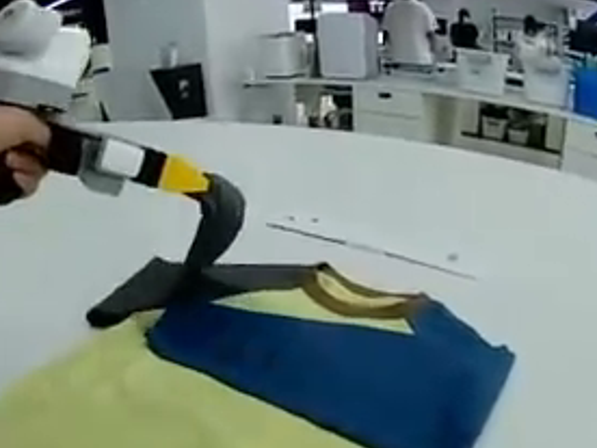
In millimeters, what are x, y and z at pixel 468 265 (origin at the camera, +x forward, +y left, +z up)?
(528, -208, -43)

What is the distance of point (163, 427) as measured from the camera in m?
0.298

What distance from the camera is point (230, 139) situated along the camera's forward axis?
1182mm

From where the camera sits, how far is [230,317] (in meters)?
0.427

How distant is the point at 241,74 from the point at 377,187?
2.570 meters

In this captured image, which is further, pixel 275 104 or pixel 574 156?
pixel 275 104

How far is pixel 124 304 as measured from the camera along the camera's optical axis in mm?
449

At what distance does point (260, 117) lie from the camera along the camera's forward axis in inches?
124.80

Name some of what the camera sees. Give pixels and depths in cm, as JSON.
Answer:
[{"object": "blue sleeve", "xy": [351, 358], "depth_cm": 36.8}, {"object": "brown collar", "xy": [364, 295], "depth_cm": 46.1}, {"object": "dark sleeve", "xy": [154, 288], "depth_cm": 47.8}, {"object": "thin white strip", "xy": [370, 241], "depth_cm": 58.6}]

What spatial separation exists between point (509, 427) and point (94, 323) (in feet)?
1.302

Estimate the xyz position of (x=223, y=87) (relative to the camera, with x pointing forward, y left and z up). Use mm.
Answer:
(3000, 478, 944)

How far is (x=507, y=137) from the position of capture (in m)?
4.461

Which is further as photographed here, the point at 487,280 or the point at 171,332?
the point at 487,280

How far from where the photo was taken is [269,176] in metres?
0.856

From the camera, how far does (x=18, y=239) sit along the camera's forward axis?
64.9 centimetres

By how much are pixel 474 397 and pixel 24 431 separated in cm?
35.5

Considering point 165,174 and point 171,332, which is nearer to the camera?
point 165,174

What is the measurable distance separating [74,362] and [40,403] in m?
0.057
